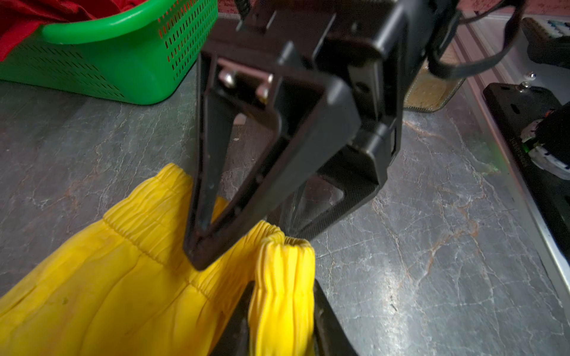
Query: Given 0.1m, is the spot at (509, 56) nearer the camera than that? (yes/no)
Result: no
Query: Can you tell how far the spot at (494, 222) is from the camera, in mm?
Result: 173mm
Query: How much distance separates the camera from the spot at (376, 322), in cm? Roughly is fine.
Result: 14cm
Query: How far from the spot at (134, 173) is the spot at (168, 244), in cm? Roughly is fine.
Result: 10cm
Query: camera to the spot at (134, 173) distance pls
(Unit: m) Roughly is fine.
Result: 0.20m
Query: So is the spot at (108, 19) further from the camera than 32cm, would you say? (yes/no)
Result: no
